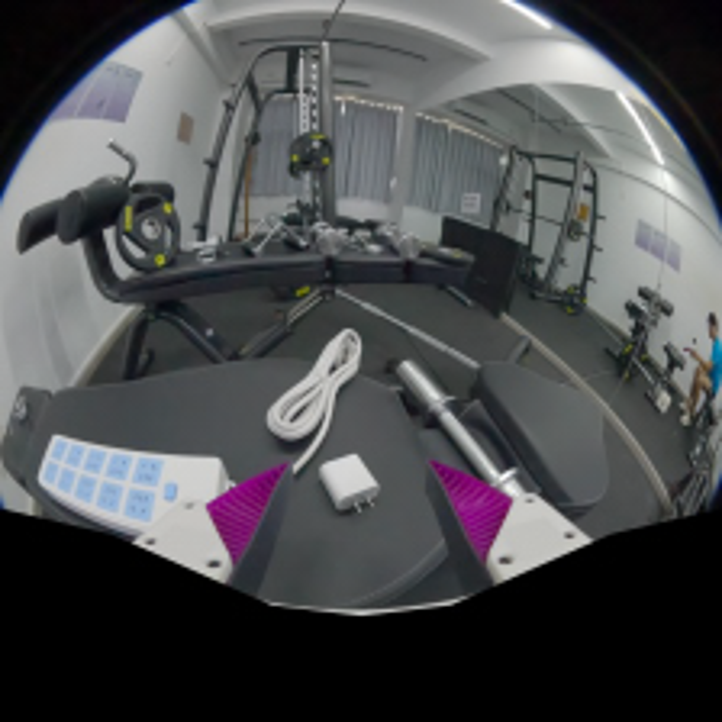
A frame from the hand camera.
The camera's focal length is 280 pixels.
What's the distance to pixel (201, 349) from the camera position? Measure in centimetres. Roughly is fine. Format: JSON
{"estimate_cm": 86}
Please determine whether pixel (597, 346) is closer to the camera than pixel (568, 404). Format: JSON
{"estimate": false}
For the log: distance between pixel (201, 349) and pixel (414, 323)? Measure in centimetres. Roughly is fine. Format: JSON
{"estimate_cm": 138}
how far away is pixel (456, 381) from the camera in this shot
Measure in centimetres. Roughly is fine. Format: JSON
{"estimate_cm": 142}
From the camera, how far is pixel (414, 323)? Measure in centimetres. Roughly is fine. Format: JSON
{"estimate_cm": 188}
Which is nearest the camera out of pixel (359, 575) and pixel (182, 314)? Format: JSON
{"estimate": "pixel (359, 575)"}
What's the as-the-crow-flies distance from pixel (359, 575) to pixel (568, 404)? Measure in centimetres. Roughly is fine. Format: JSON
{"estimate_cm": 47}
